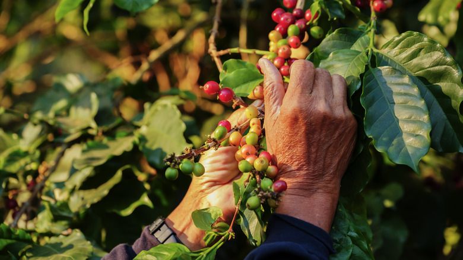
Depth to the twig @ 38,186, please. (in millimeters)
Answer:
Roughly 811 millimeters from the viewpoint.
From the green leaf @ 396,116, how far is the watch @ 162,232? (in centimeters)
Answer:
About 29 centimeters apart.
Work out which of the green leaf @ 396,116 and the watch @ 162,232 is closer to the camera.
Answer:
Closer: the green leaf
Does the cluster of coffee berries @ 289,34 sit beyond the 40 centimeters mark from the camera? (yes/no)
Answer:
yes
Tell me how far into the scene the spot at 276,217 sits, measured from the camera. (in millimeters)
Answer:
563 millimeters, roughly.
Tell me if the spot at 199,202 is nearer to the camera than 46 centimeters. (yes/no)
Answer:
no
